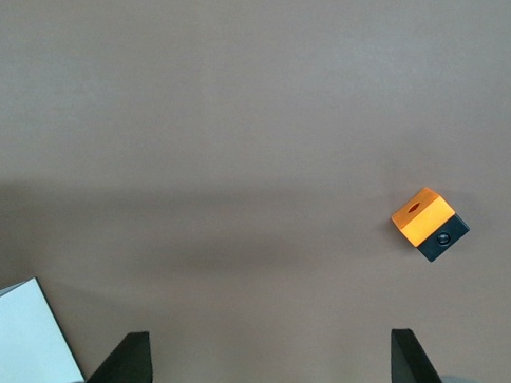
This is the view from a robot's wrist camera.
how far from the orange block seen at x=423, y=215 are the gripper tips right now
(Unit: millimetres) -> 433
